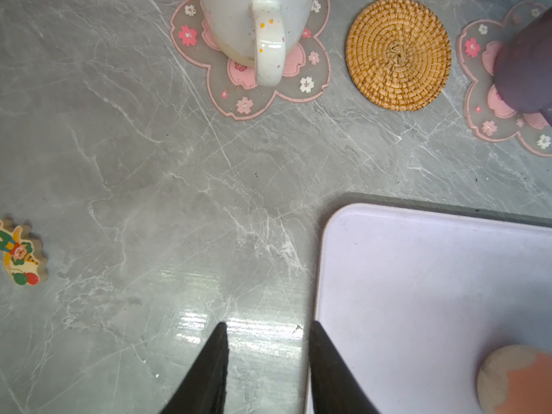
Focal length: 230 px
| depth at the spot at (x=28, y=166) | 19.5 centimeters. |
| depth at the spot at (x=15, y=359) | 19.0 centimeters. |
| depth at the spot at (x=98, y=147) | 20.2 centimeters. |
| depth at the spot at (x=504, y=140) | 24.7 centimeters. |
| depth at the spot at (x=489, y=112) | 24.3 centimeters. |
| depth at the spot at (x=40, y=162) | 19.6 centimeters. |
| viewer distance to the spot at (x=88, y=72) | 20.2 centimeters. |
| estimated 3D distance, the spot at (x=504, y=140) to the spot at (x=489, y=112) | 3.2 centimeters. |
